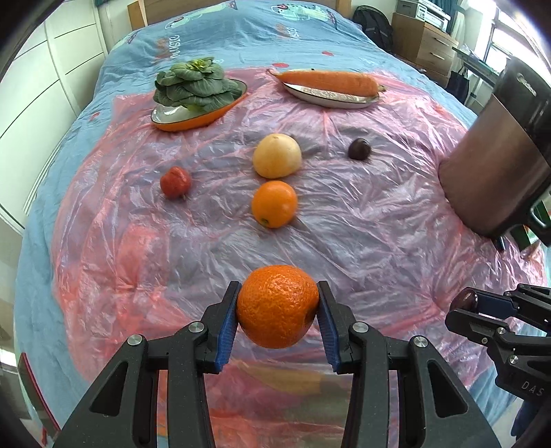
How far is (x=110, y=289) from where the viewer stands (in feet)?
0.451

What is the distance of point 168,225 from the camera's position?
184mm

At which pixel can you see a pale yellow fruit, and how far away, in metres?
[276, 156], 0.201 metres

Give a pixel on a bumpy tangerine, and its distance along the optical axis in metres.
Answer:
(277, 306), 0.088 metres

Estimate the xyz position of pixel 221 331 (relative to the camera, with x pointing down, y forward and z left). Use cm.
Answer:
(3.9, 7.6, 2.2)

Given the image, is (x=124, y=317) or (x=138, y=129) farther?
(x=138, y=129)

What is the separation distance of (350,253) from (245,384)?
136mm

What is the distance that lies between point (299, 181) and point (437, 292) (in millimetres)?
181

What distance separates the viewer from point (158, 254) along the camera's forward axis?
169 mm

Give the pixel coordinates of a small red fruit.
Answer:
(175,182)

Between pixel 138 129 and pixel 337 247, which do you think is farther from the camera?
pixel 138 129

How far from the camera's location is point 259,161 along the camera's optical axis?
207mm

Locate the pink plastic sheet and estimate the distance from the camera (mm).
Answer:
[362,221], 186 mm

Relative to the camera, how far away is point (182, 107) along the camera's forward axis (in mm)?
296

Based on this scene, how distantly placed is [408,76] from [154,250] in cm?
86.3

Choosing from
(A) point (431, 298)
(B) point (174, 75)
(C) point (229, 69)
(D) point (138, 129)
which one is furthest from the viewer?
(C) point (229, 69)

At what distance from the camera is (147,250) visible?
0.169 m

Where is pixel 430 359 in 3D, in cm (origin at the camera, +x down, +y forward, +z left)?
(4.6, 5.1, -5.6)

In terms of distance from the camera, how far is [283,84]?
11.84 inches

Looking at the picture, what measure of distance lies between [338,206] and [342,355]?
5.95 inches

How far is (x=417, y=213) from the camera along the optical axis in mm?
190
